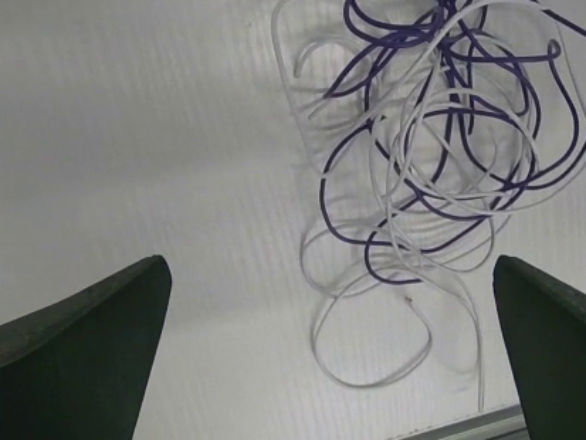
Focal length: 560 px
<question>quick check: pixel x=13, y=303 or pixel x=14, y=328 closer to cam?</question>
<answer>pixel x=14, y=328</answer>
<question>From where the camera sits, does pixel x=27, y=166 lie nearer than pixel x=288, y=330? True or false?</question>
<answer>true</answer>
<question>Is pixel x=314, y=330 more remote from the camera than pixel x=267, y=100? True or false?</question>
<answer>true</answer>
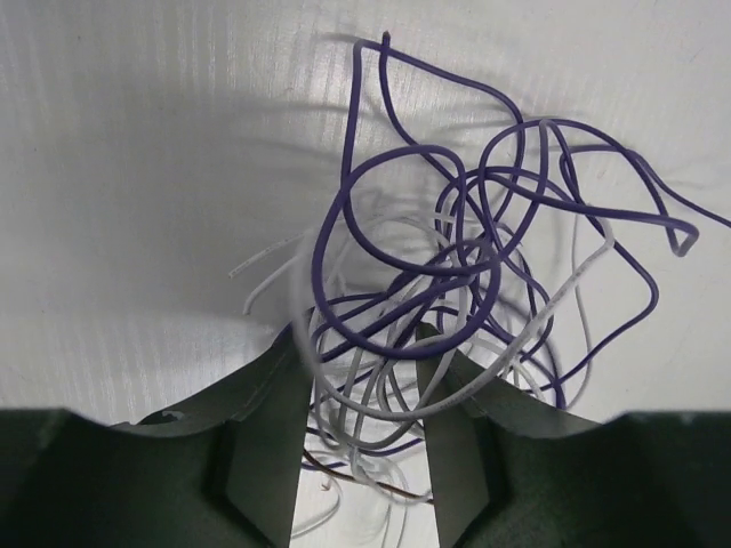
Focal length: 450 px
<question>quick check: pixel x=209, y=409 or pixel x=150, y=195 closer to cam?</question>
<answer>pixel x=209, y=409</answer>
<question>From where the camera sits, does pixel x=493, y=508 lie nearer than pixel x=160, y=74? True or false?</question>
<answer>true</answer>
